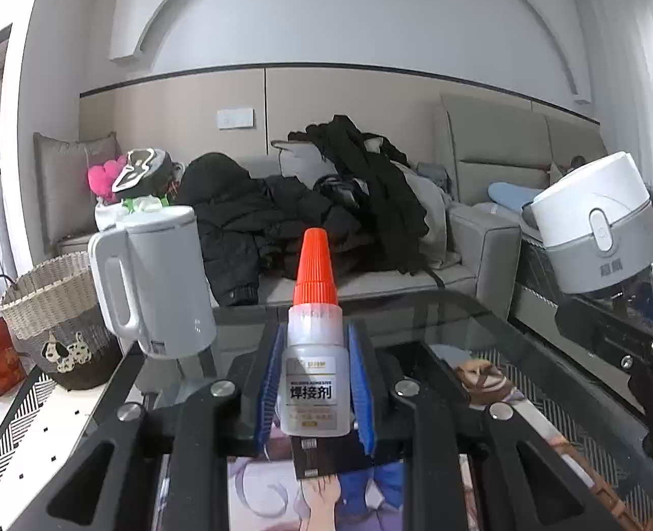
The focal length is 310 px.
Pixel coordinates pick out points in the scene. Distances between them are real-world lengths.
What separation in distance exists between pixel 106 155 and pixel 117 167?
147 millimetres

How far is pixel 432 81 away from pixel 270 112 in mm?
884

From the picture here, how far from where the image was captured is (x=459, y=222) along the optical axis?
1040mm

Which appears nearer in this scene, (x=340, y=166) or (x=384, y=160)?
(x=384, y=160)

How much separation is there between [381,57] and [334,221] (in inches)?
40.85

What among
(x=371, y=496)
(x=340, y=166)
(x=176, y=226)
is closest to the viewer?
(x=371, y=496)

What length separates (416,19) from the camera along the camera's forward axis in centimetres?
129.6

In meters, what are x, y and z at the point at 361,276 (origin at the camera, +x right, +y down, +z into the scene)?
(0.107, 0.034, 0.956)

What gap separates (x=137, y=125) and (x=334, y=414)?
1614mm

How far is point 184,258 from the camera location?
42.9 centimetres

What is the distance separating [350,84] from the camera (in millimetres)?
1347

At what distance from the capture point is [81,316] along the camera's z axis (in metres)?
0.789

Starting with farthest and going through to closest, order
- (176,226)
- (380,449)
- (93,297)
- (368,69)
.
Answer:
(368,69)
(93,297)
(176,226)
(380,449)

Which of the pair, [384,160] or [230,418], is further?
[384,160]

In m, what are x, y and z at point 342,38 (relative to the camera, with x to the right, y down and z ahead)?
(0.093, -1.135, 1.276)

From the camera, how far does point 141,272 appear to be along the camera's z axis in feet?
1.279

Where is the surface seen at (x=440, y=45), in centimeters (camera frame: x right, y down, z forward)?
(65.9, -122.6, 136.2)

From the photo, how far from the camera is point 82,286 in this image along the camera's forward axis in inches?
30.94

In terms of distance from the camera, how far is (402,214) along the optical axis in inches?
35.91

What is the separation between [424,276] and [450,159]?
0.771m

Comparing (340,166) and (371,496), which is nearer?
(371,496)

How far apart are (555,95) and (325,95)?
1.758m

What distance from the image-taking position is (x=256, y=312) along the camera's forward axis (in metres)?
0.604
